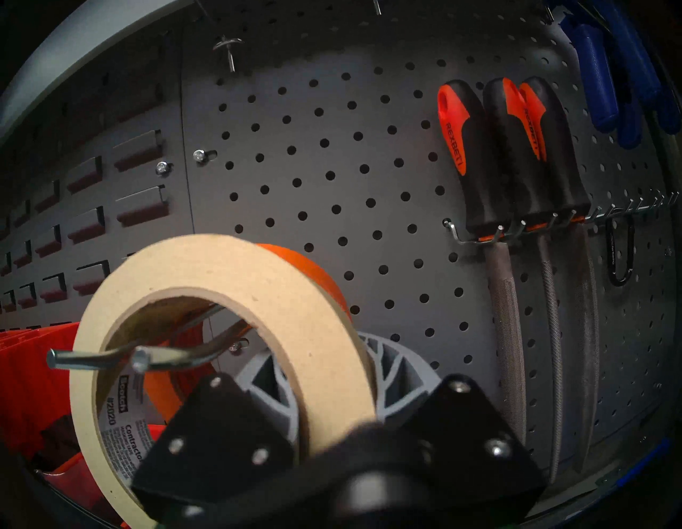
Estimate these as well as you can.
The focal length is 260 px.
distance from camera to the cream masking tape roll near column 206, row 272 (centimeters)? Use a full sentence. Answer: The photo places the cream masking tape roll near column 206, row 272 at a depth of 8cm.
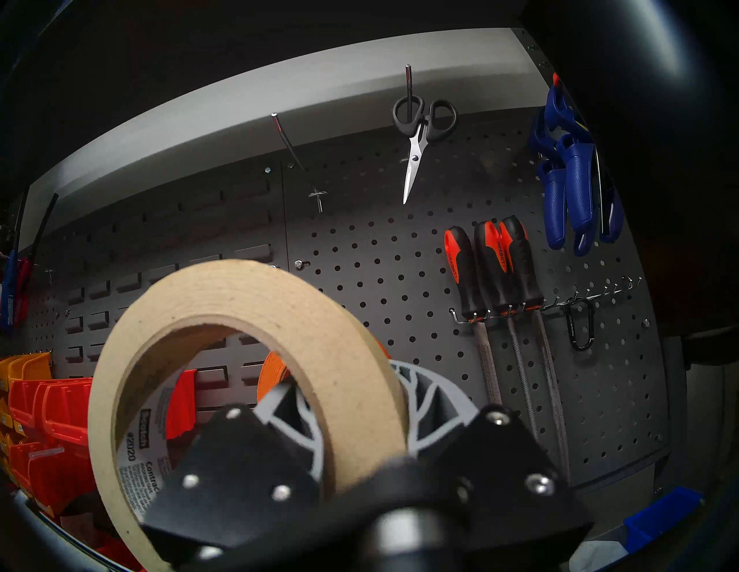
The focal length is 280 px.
distance from camera to the pegboard near column 380, row 279 (centimeters)? Use a full sentence. Answer: The photo places the pegboard near column 380, row 279 at a depth of 34cm.
